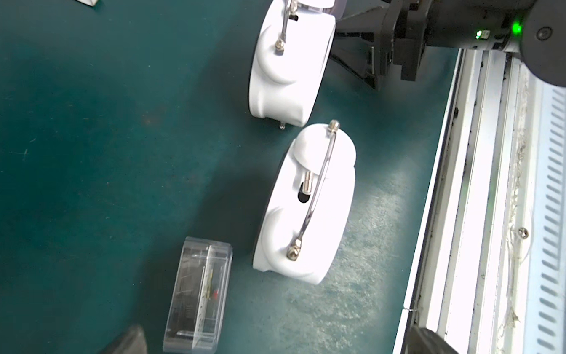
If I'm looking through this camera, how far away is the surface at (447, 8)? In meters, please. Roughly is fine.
0.22 m
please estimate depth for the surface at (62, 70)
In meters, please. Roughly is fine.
0.24 m
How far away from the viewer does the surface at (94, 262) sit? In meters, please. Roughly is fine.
0.20 m
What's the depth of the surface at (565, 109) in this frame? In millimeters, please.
332 mm
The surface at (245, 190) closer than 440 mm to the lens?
yep
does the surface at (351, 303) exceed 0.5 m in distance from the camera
nope
